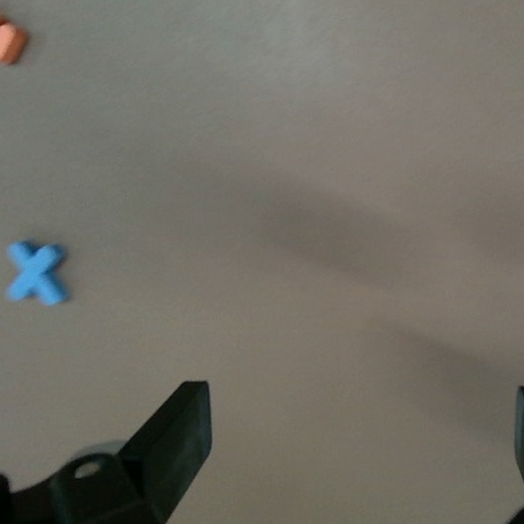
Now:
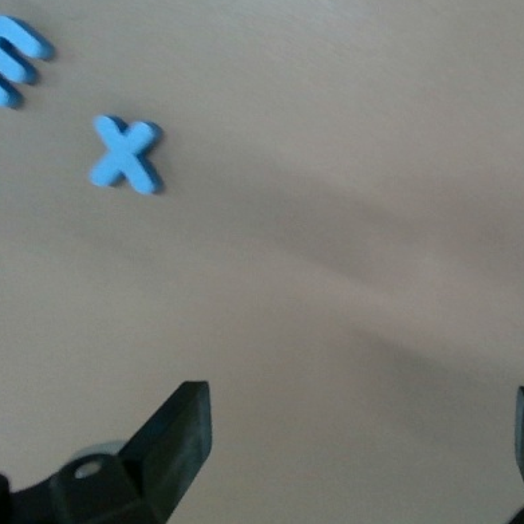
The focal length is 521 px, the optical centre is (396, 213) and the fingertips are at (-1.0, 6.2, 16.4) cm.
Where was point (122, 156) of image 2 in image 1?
[32, 275]
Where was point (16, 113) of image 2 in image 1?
out of view
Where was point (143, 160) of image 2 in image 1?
[51, 276]
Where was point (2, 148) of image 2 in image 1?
out of view
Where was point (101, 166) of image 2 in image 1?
[17, 284]
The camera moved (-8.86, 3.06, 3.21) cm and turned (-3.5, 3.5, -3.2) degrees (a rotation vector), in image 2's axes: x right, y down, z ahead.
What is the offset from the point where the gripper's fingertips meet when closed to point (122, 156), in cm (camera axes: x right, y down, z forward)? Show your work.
Match in image 1: (32, 275)
Lens distortion: small
Without the rotation = (32, 275) rotated by (3.5, -3.5, 3.2) degrees = (-18, 223)
Disparity in x = -18 - 122 = -140 px
Pixels from centre = -18 - 396 = -414 px
Depth = (focal length * move right - pixels from centre * move ahead) / disparity = (521 * (-8.86) - (-414) * 3.21) / (-140) = (-4616.06 - (-1328.94)) / (-140) = -3287.12 / (-140) = 23.5 cm
Right of the camera = (x - centre x) * depth / focal length = (122 - 396) * 23.5 / 521 = -12.4 cm
Down from the camera = (y - centre y) * depth / focal length = (156 - 213) * 23.5 / 521 = -2.6 cm
Offset = (right, down, depth) - fingertips = (-12.4, -2.6, 23.5) - (-1.0, 6.2, 16.4) = (-11.4, -8.8, 7.1) cm
Between the fingers? no
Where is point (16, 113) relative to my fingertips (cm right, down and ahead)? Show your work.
Match in image 1: out of view, so can't triangulate
Estimated depth ~ 23.4 cm
Right of the camera ~ -17.3 cm
Down from the camera ~ -4.6 cm
Offset = (right, down, depth) - fingertips = (-17.3, -4.6, 23.4) - (-1.0, 6.2, 16.4) = (-16.3, -10.8, 7.0) cm
Between the fingers? no
